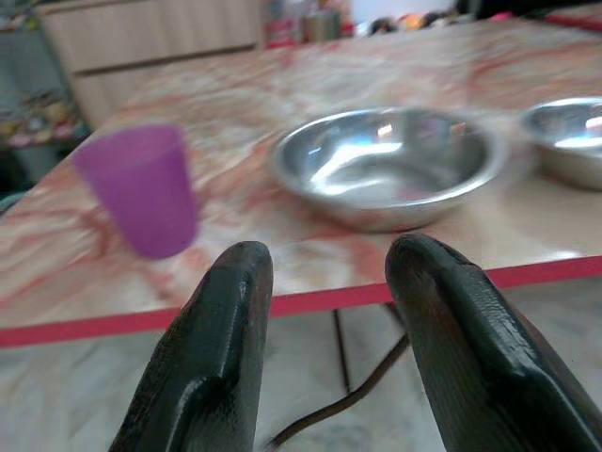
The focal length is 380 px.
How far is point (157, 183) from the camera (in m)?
0.245
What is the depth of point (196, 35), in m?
1.045
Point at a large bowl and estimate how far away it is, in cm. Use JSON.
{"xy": [389, 166], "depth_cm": 33.2}
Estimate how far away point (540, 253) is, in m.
0.237
